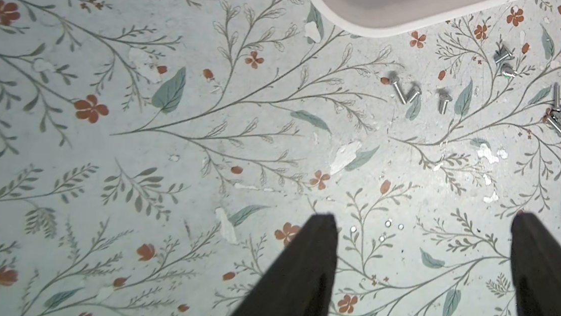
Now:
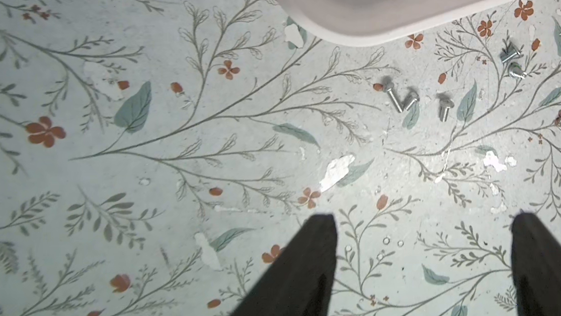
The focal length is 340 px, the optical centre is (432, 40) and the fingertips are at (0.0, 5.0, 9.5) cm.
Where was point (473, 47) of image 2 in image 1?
[470, 48]
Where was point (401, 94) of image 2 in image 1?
[405, 88]
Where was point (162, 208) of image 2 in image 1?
[188, 183]
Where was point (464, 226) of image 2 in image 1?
[459, 213]
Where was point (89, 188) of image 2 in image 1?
[125, 161]
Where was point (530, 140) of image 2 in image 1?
[520, 135]
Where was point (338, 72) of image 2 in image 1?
[350, 66]
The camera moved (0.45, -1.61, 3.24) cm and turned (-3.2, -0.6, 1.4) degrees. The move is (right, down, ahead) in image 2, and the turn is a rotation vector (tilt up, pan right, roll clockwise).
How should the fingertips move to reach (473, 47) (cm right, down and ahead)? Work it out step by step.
In image 1: (470, 48)
Lens distortion: small
Without the rotation = (470, 48) rotated by (3.2, 0.6, -1.4) degrees = (474, 28)
Shift in y = 28 - 47 = -19 px
Pixels from centre = 28 - 40 = -12 px
Depth = (focal length × move down - pixels from centre × move ahead) / shift = (340 × (-1.61) - (-12) × 3.24) / (-19) = (-547.4 - (-38.88)) / (-19) = -508.52 / (-19) = 26.8 cm
Right of the camera = (x - centre x) × depth / focal length = (473 - 432) × 26.8 / 340 = 3.2 cm
Down from the camera = (y - centre y) × depth / focal length = (47 - 40) × 26.8 / 340 = 0.6 cm
From the fingertips = (right, down, depth) - fingertips = (3.2, 0.6, 26.8) - (0.0, 5.0, 9.5) = (3.2, -4.4, 17.3) cm
Between the fingers? no
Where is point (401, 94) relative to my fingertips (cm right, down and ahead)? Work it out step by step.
In image 1: (405, 88)
Lens distortion: small
Without the rotation = (405, 88) rotated by (3.2, 0.6, -1.4) degrees = (410, 69)
Shift in y = 69 - 94 = -25 px
Pixels from centre = 69 - 40 = 29 px
Depth = (focal length × move down - pixels from centre × move ahead) / shift = (340 × (-1.61) - 29 × 3.24) / (-25) = (-547.4 - 93.96) / (-25) = -641.36 / (-25) = 25.7 cm
Right of the camera ≈ -2.3 cm
Down from the camera ≈ 3.8 cm
From the fingertips = (right, down, depth) - fingertips = (-2.3, 3.8, 25.7) - (0.0, 5.0, 9.5) = (-2.3, -1.2, 16.2) cm
Between the fingers? no
